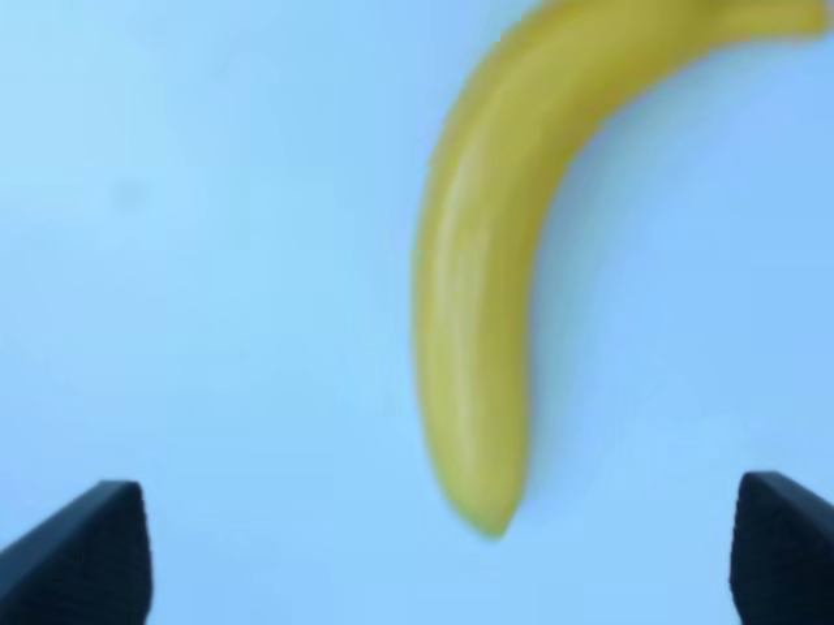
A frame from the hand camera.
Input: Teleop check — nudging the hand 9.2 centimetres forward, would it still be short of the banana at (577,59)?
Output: Yes.
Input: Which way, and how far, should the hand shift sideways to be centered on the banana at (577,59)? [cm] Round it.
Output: Right by 4 centimetres.
